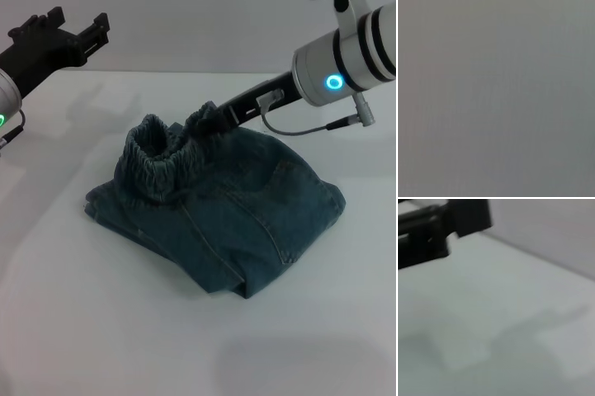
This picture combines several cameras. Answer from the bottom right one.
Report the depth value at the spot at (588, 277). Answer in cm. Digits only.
44.3

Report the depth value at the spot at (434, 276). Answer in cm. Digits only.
49.7

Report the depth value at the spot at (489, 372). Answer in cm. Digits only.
39.1

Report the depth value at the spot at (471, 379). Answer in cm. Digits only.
39.0

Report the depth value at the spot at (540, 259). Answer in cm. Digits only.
47.9

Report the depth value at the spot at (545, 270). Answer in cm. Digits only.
46.7

